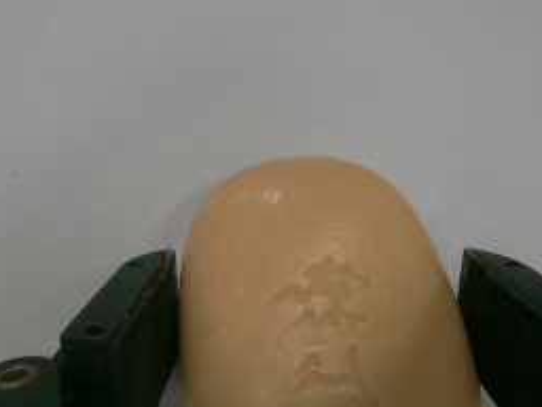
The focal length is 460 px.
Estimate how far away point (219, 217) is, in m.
0.09
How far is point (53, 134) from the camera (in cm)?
13.1
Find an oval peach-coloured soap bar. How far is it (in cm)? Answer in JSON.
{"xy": [333, 391], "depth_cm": 7.3}
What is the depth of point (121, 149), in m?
0.13
